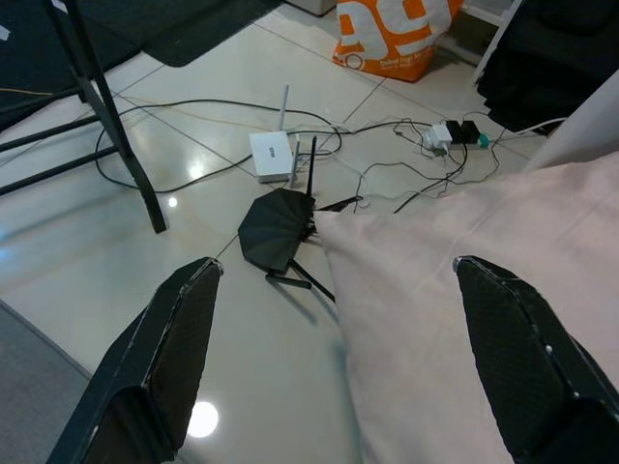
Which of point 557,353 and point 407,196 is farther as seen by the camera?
point 407,196

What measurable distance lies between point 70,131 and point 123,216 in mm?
319

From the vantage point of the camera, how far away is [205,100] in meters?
1.15

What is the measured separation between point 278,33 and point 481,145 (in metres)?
0.78

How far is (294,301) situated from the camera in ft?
2.79

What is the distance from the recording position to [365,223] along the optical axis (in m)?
0.45

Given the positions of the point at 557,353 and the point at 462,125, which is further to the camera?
the point at 462,125

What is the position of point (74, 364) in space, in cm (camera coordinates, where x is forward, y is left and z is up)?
(42.9, 26.1, -14.6)

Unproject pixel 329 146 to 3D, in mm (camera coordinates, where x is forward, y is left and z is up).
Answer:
(1096, -44, 236)

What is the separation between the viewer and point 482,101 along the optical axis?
1262 mm

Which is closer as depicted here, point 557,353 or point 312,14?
point 557,353

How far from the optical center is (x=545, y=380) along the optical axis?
71 millimetres

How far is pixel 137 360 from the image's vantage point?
0.226 feet

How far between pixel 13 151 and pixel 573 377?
1.22m

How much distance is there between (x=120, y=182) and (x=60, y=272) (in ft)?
0.83

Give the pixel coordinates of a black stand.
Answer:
[96,105]

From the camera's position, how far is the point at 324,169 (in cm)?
104.9

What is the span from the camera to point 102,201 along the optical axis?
925 mm

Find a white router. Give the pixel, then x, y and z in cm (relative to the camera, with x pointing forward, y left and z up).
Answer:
[270,155], at (101.1, 11.0, 19.5)
